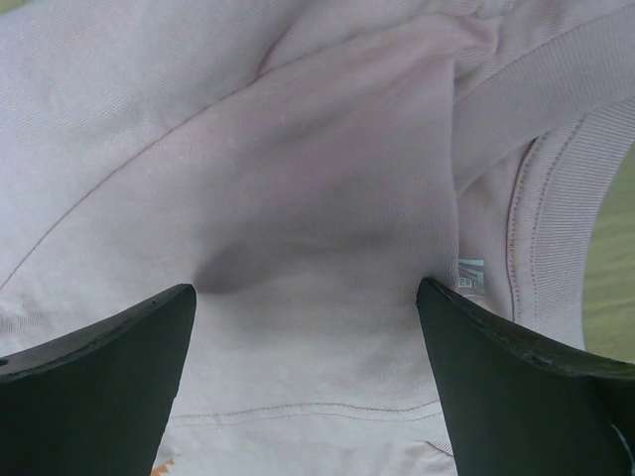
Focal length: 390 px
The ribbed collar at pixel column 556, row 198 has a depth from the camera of 129 millimeters.
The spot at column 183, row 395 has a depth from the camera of 183 millimeters.
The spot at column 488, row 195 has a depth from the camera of 133 millimeters.
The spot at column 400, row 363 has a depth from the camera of 164 millimeters.
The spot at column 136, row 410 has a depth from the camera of 102 millimeters.
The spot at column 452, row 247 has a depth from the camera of 142 millimeters.
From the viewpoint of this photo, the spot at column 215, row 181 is 142 millimeters away.
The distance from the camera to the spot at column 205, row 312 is 169 millimeters.
